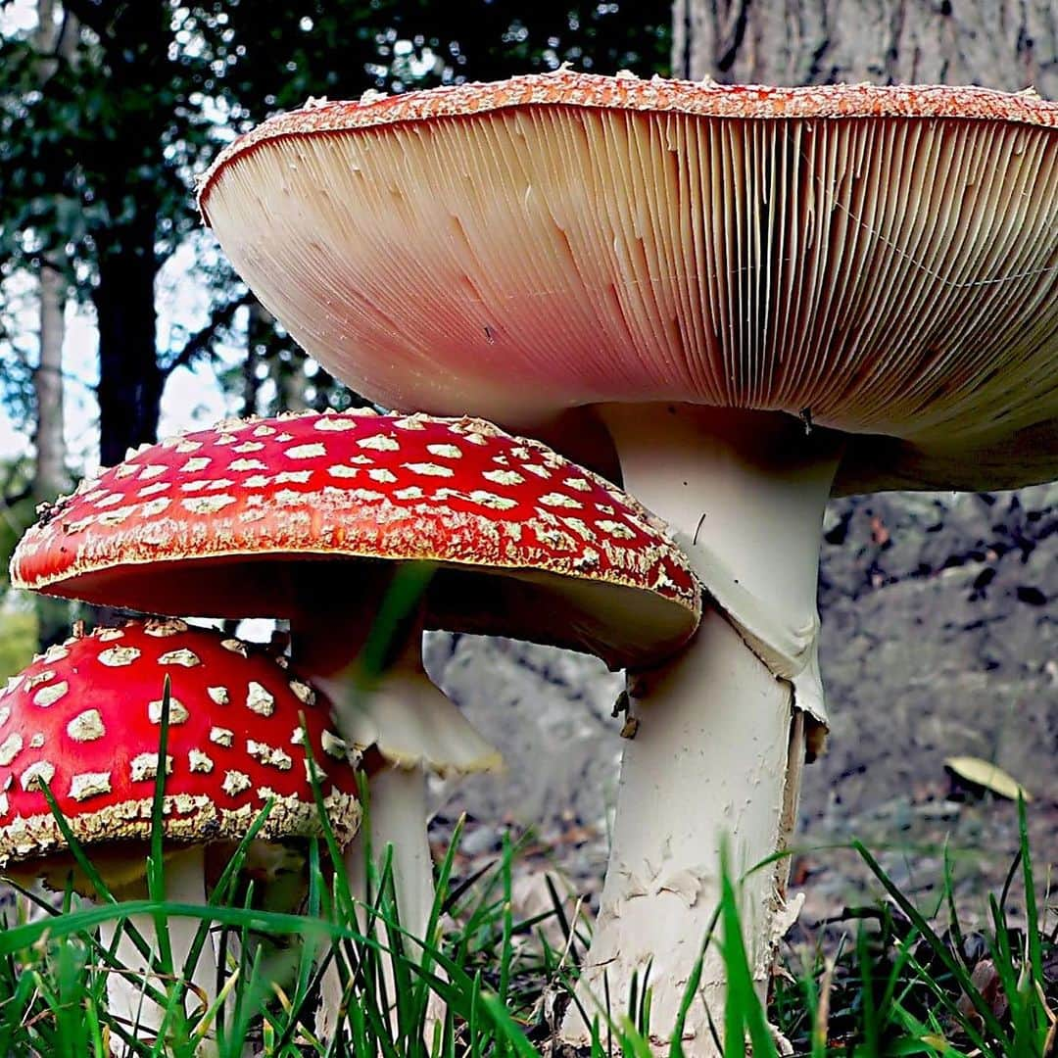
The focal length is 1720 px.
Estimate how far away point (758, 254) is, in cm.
26.1
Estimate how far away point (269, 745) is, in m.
0.26
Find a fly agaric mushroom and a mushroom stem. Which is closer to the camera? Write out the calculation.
Fly agaric mushroom: pixel (345, 553), depth: about 24.4 cm
Mushroom stem: pixel (715, 705), depth: about 29.6 cm
Comparison: 24.4 < 29.6
Answer: fly agaric mushroom
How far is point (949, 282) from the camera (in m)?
0.26
